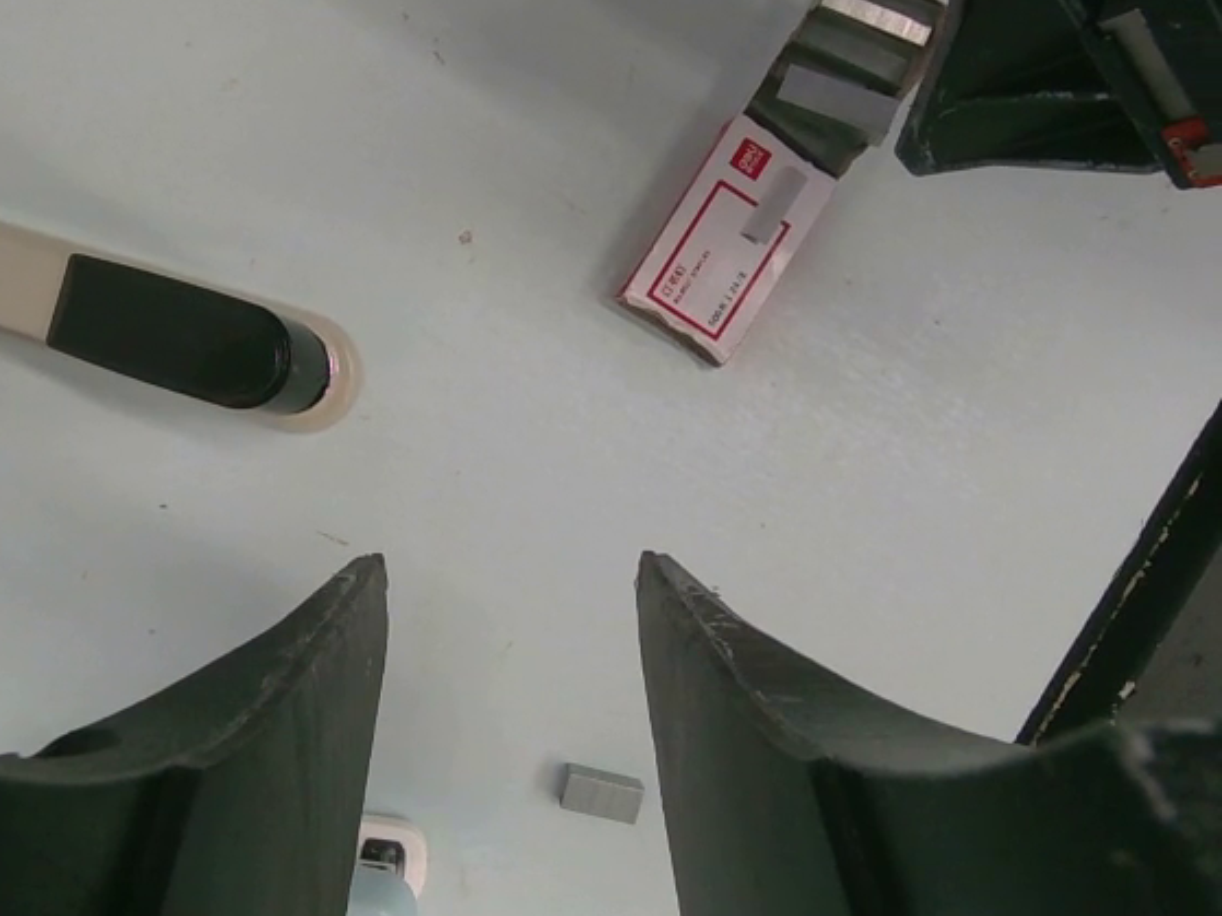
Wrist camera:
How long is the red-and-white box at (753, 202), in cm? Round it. About 6 centimetres
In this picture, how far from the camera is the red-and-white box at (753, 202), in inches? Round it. About 10 inches
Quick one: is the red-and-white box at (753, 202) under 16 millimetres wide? No
